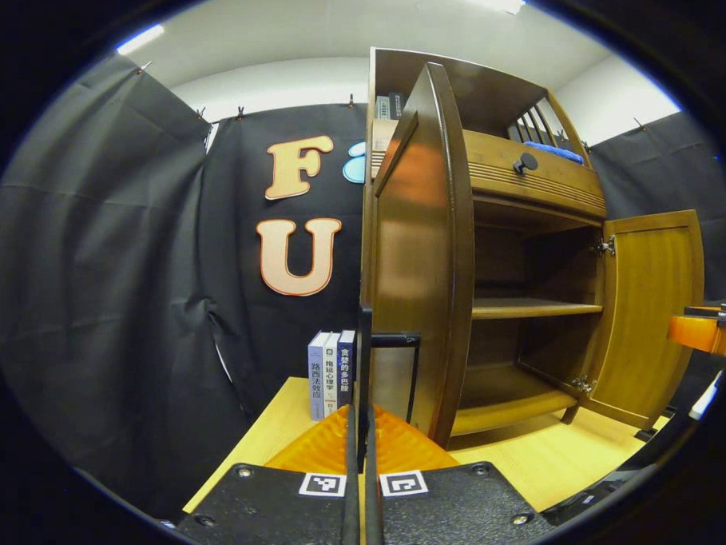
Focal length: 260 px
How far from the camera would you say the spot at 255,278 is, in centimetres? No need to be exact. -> approximately 95 centimetres
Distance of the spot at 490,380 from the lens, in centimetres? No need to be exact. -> approximately 67 centimetres
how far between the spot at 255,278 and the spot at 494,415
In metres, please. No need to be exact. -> approximately 0.95 metres
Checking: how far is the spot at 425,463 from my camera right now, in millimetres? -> approximately 69 millimetres
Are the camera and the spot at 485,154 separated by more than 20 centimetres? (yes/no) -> yes
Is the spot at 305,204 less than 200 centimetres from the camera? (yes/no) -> yes
